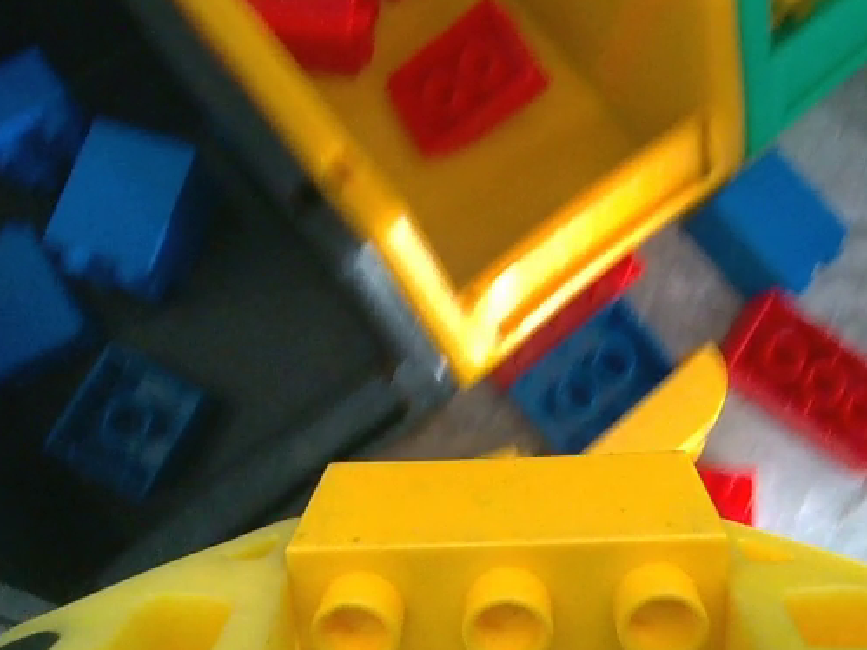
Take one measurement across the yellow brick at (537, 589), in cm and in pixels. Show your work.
Actual size ≈ 4.6 cm
Edge pixels: (294, 599), (726, 583)
Size in the image = √((726 - 294)² + (599 - 583)²) = 432 px
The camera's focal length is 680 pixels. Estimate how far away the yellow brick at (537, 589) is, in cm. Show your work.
Distance = focal length · actual size / size in the image = 680 · 4.6 / 432 = 7.2 cm
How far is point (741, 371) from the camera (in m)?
0.22
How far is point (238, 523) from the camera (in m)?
0.18
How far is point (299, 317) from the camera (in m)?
0.23
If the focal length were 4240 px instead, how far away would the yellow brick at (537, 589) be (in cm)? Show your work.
Distance = focal length · actual size / size in the image = 4240 · 4.6 / 432 = 45.1 cm
